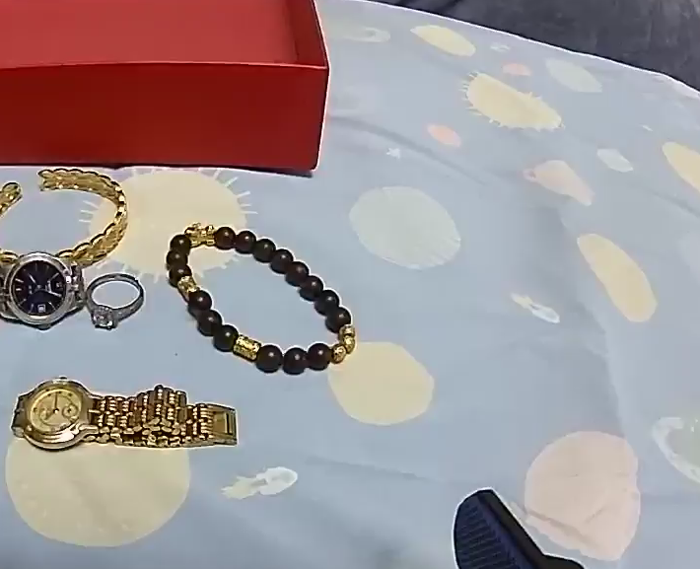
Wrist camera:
i need the depth for the surface at [136, 460]
Give it in cm.
Answer: It's roughly 15.6 cm from the lens.
How far back from the lens is the surface at [639, 129] (cm)?
Answer: Somewhere near 38.0 cm.
Which lies at a shorter distance from the camera: the surface at [362, 396] or the surface at [194, 466]?
Answer: the surface at [194, 466]
ok so the surface at [186, 272] and the surface at [571, 155], which one is further away from the camera in this shot
Answer: The surface at [571, 155] lies farther out.
For this image, determine the depth of the surface at [302, 382]. Give it in cm.
Answer: About 18.7 cm from the camera.
